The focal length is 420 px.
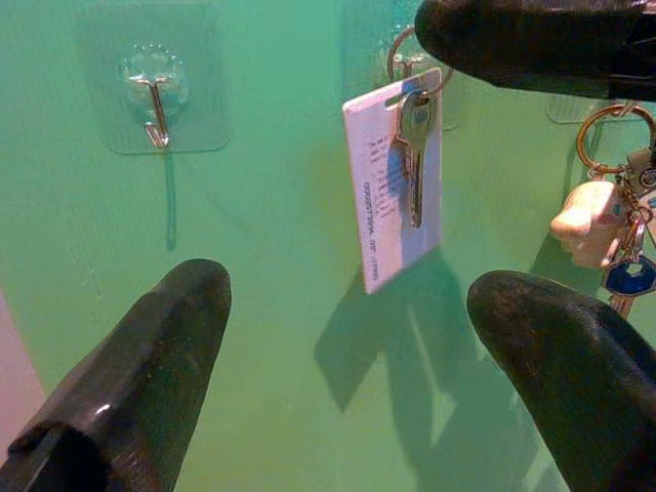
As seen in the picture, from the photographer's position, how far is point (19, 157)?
174mm

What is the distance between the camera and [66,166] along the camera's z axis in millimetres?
178

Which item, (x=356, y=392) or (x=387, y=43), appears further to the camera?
(x=356, y=392)

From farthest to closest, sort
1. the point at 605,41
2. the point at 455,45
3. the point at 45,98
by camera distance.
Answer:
the point at 45,98 > the point at 455,45 > the point at 605,41

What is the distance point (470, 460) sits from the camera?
0.29m

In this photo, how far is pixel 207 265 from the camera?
9.6cm

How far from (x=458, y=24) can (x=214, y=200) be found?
125mm

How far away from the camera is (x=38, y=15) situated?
15.4 centimetres

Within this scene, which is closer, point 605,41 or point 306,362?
point 605,41

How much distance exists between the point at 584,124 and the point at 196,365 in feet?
0.63

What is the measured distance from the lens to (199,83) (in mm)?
169

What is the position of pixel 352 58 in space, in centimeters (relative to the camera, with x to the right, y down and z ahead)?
(0.8, -7.6, 17.1)

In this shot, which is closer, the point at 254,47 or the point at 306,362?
the point at 254,47

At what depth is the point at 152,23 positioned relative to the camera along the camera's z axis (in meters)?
0.16

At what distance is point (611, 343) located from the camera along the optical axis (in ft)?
0.22

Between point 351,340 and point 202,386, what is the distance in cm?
15.8

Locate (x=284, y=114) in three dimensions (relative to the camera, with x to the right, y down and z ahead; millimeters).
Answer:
(-20, -56, 178)

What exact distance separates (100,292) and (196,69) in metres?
0.12

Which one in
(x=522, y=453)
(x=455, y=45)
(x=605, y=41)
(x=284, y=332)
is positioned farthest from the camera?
(x=522, y=453)

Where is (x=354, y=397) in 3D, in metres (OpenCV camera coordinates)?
(0.014, 0.092, 0.254)

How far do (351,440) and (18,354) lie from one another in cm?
19.8

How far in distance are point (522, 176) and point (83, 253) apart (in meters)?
0.21

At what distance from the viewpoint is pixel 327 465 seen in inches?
10.96
